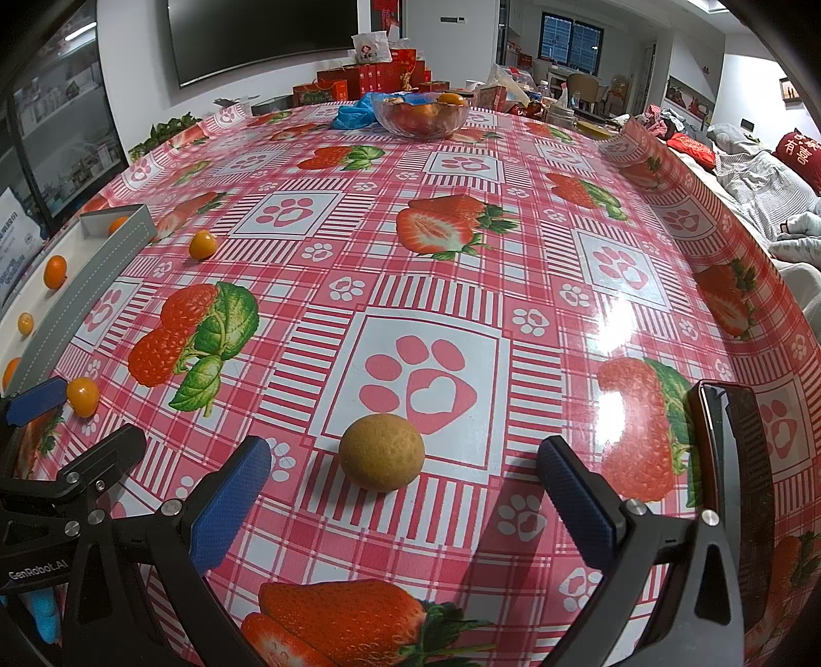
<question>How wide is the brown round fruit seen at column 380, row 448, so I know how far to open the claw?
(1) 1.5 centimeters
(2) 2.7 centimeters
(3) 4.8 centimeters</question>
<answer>2</answer>
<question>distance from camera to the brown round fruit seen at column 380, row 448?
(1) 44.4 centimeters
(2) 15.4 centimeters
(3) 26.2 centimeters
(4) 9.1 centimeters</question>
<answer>4</answer>
